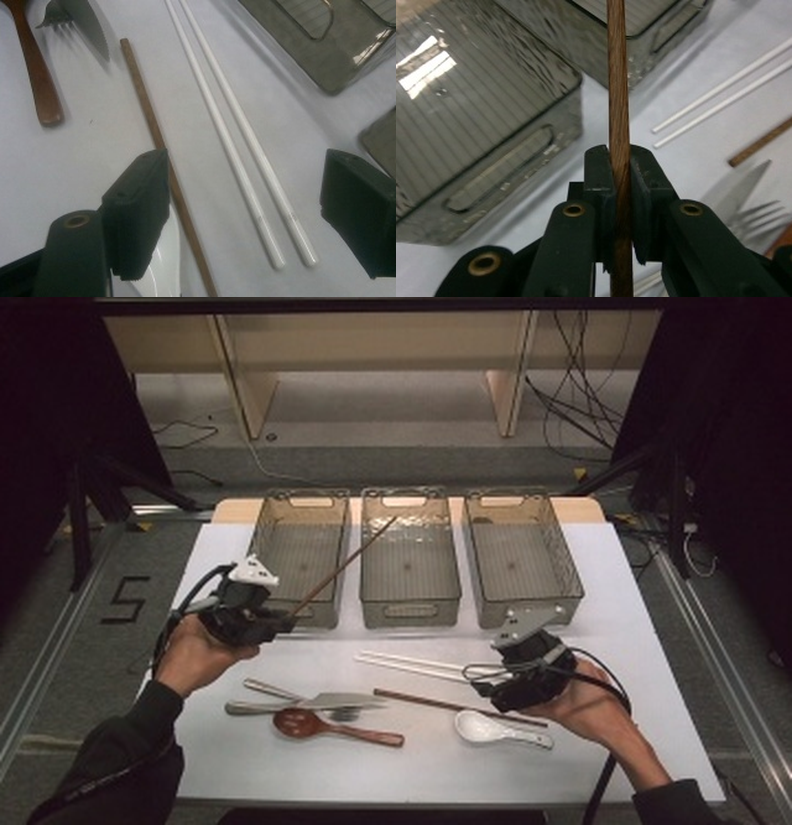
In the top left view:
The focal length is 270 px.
deeper object, the spot at (327,274) vs the fork at (59,15): the fork at (59,15)
deeper object, the spot at (334,220) vs the spot at (284,134): the spot at (284,134)
deeper object, the spot at (381,84) vs the spot at (43,198): the spot at (381,84)
estimated depth of the spot at (90,161): 0.191 m
the spot at (154,135) distance from viewpoint: 0.197 m
distance between the fork at (59,15) and the spot at (327,274): 0.284 m
